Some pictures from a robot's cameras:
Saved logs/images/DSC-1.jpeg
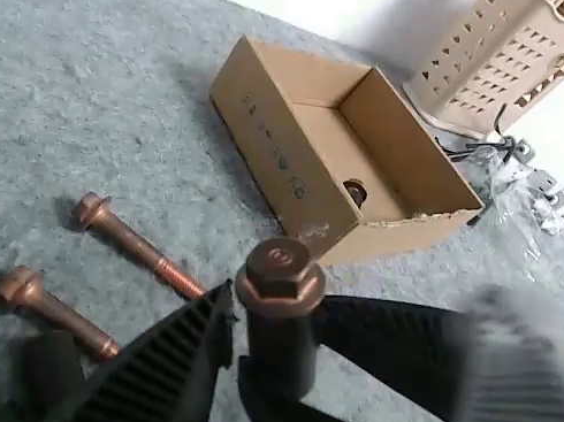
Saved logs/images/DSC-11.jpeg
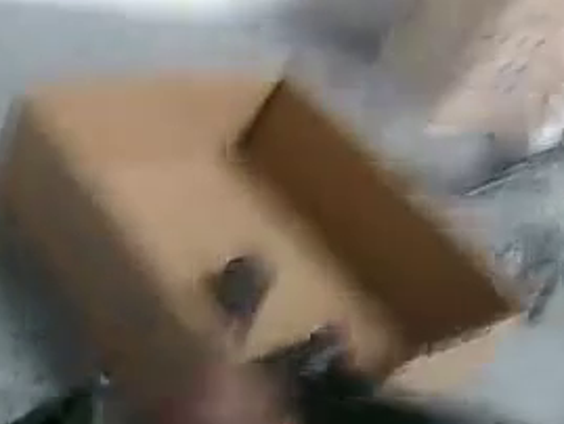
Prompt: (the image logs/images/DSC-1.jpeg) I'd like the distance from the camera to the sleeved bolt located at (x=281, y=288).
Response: 109 mm

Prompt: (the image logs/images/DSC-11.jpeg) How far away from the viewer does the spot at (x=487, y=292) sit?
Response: 381 mm

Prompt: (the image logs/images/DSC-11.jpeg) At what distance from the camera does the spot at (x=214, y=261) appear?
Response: 392 mm

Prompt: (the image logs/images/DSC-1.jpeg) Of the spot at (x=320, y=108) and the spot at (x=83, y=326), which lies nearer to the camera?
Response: The spot at (x=83, y=326)

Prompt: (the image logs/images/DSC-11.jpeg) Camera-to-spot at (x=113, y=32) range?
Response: 517 mm

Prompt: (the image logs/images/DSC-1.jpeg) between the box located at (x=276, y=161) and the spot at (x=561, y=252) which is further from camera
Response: The spot at (x=561, y=252)

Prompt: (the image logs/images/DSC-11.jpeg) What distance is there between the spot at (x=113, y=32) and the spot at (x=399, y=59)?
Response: 195 mm

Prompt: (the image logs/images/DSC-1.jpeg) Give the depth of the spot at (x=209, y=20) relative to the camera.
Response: 445 mm

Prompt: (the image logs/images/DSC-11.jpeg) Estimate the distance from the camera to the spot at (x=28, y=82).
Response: 440 mm

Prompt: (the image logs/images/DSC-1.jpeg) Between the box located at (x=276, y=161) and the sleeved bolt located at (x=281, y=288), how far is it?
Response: 215 mm

